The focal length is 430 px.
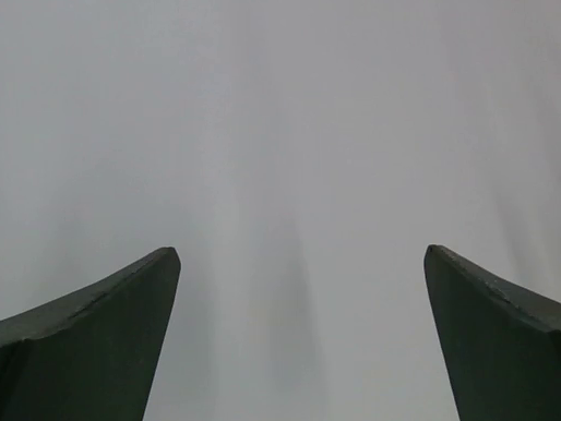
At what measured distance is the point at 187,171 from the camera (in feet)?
0.959

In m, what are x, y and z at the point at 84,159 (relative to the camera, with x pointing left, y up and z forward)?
(0.125, 0.033, 0.279)

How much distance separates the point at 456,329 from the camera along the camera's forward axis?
0.118 metres

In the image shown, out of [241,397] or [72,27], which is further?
[72,27]

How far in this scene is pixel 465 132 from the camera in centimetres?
36.5

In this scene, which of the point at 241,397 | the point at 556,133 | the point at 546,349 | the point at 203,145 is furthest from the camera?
the point at 556,133

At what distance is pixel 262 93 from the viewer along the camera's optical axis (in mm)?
330

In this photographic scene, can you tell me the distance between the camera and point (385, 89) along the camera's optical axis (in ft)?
1.185

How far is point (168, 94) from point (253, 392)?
0.688 ft

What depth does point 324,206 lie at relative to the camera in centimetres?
30.6

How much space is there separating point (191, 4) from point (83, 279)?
23.0 cm

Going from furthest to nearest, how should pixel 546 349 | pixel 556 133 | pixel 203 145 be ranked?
pixel 556 133 → pixel 203 145 → pixel 546 349

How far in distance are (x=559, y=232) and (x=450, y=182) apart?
0.109m

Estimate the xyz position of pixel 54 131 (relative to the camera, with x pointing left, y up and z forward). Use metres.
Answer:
(0.146, 0.051, 0.282)

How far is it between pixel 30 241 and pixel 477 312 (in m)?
0.246

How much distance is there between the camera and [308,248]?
292 millimetres

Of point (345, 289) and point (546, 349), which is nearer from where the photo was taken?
point (546, 349)

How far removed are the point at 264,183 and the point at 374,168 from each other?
0.295 feet

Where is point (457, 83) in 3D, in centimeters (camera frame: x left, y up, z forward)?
(-16.5, 11.8, 38.6)

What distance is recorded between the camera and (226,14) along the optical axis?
1.149 ft

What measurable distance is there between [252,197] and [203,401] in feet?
0.428

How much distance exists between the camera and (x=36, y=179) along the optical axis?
0.880ft
